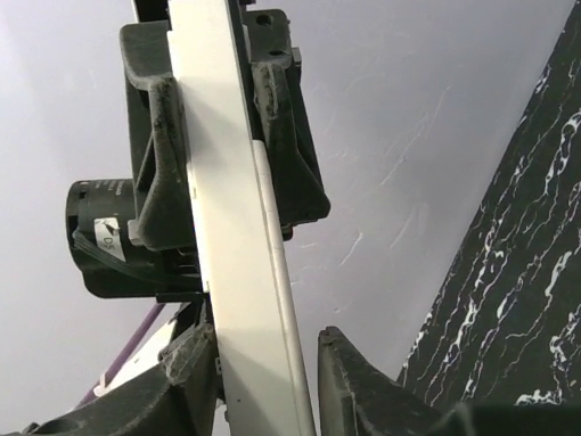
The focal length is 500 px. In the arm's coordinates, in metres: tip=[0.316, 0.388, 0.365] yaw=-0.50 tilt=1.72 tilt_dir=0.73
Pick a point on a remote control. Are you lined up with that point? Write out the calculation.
Remote control: at (248, 286)
Going straight down, the gripper lands: right of the image
Offset right in the image ~ 0.019 m, ignoring height (the point only appears left of the landing spot because of the viewpoint)
Offset up in the image ~ -0.010 m
Image right, in the arm's axes = (cos(yaw), sin(yaw)) = (cos(-0.50), sin(-0.50)) = (0.878, -0.479)
Image up, in the arm's axes = (-sin(yaw), cos(yaw)) = (0.479, 0.878)
Move = offset right * image right + offset up * image up = 0.019 * (0.878, -0.479) + (-0.010) * (0.479, 0.878) = (0.012, -0.018) m
New position = tip + move = (0.316, 0.388) + (0.012, -0.018) = (0.328, 0.370) m
Length of the move = sqrt(0.012**2 + (-0.018)**2) = 0.022 m
Lined up (within 0.02 m)? 0.022 >= 0.02, so no
